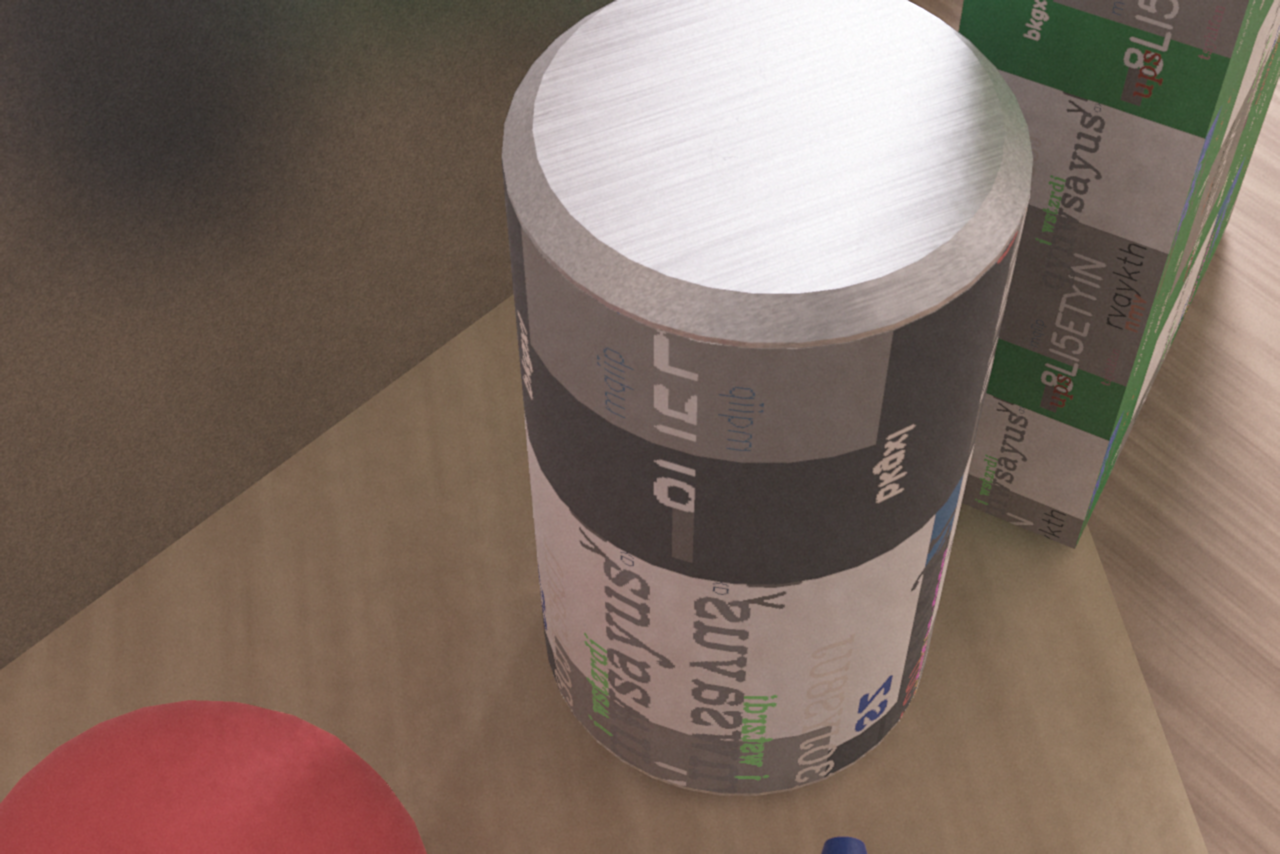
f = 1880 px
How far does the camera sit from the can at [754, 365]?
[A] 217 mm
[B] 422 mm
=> A
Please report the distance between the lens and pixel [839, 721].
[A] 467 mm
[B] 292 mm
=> B
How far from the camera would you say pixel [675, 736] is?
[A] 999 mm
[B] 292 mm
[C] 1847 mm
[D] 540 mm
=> B
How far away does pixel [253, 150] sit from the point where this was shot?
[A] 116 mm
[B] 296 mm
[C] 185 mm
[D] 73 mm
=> B
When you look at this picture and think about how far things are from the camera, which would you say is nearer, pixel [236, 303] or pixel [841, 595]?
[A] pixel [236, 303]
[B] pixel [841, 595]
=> B
